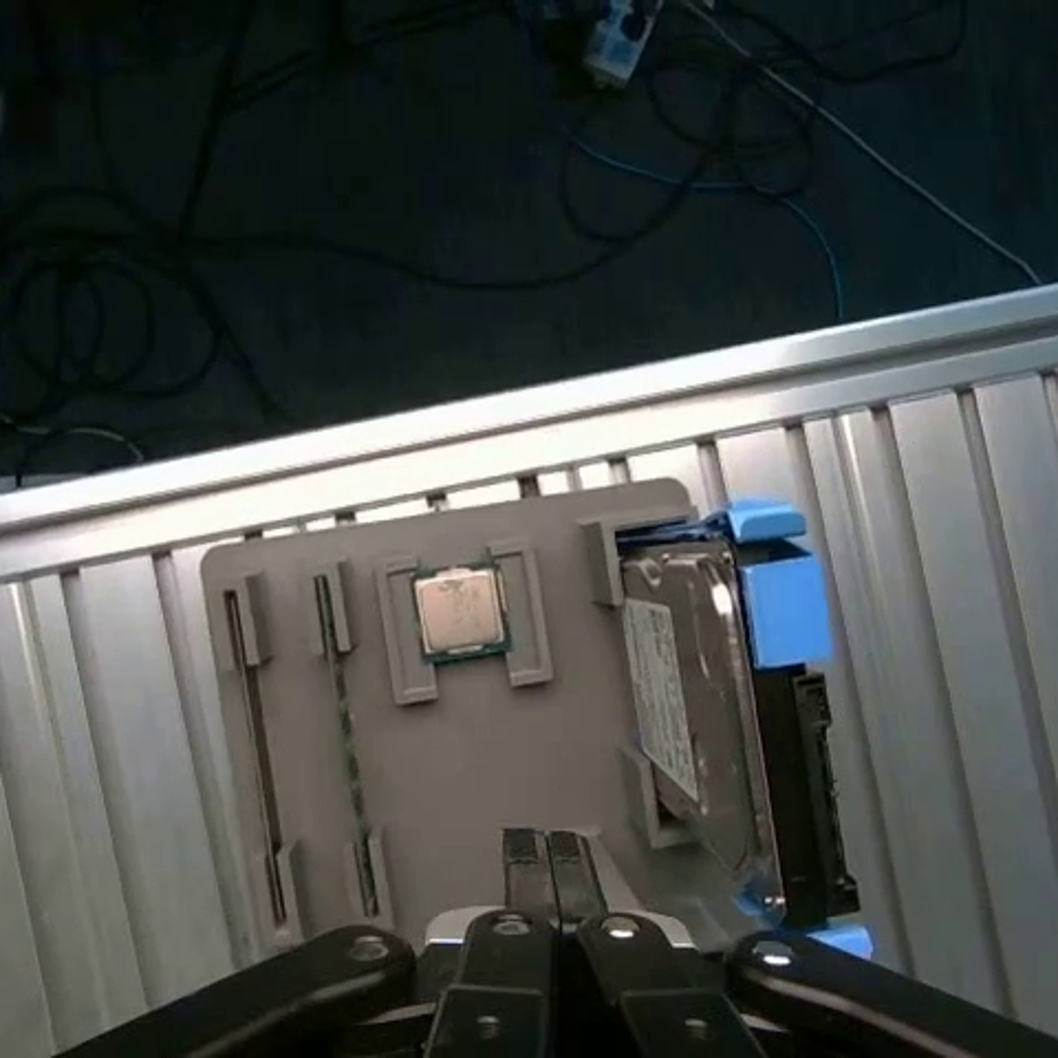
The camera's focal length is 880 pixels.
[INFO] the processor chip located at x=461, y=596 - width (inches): 1.3
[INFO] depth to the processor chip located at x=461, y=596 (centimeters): 35.2
